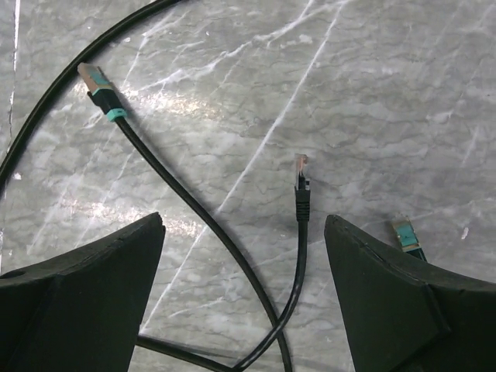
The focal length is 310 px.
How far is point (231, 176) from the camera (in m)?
0.217
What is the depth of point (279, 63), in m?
0.205
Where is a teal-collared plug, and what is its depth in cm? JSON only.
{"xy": [102, 94], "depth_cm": 19.9}
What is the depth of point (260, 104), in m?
0.209
